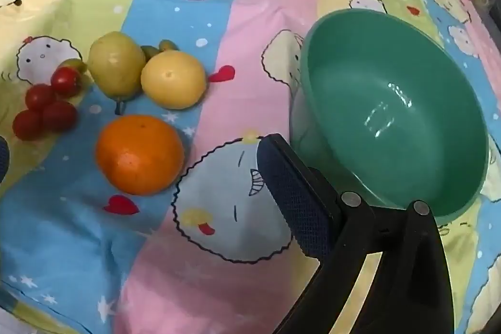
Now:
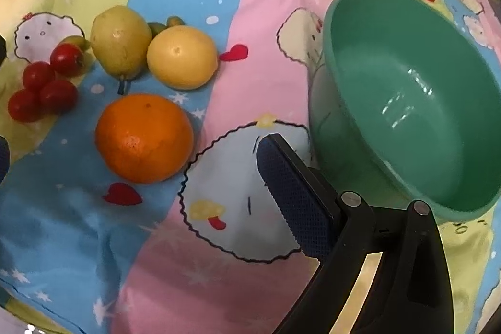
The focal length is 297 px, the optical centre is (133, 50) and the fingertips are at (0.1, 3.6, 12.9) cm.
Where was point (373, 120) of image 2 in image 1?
[349, 135]
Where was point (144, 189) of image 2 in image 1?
[140, 200]
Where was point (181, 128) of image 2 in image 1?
[173, 144]
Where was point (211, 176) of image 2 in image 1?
[201, 187]
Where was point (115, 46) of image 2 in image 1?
[111, 70]
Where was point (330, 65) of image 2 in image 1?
[305, 88]
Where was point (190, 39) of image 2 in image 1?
[181, 63]
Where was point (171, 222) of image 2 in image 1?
[165, 228]
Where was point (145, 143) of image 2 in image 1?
[141, 158]
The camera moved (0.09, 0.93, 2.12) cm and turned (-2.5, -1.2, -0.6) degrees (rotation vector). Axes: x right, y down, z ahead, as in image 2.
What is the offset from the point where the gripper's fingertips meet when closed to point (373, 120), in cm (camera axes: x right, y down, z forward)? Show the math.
Match in image 1: (349, 135)
Lens distortion: too large to triangulate
Estimated depth ≈ 18.7 cm
Right of the camera ≈ 20.6 cm
Down from the camera ≈ 6.0 cm
Offset = (right, down, depth) − fingertips = (20.6, 6.0, 18.7) − (0.1, 3.6, 12.9) = (20.5, 2.4, 5.8) cm
Between the fingers? no
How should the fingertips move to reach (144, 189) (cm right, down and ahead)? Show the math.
Match in image 1: (140, 200)
Lens distortion: too large to triangulate
Estimated depth ≈ 18.9 cm
Right of the camera ≈ 0.7 cm
Down from the camera ≈ 9.6 cm
Offset = (right, down, depth) − fingertips = (0.7, 9.6, 18.9) − (0.1, 3.6, 12.9) = (0.6, 6.0, 6.0) cm
Between the fingers? no
